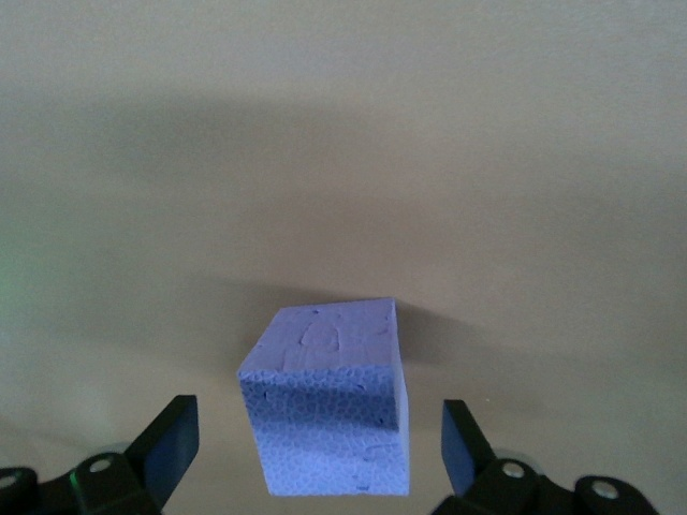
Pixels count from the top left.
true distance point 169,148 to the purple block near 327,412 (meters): 0.137
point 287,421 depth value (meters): 0.154
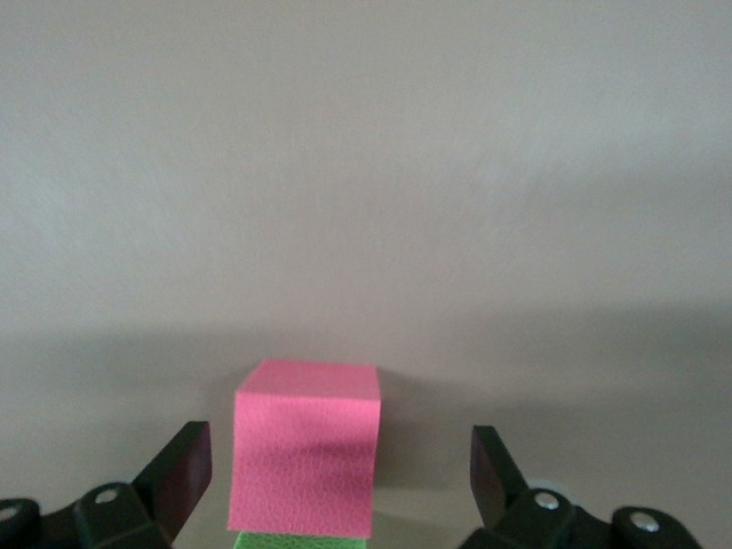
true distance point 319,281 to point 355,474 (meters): 0.101
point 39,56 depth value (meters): 0.232
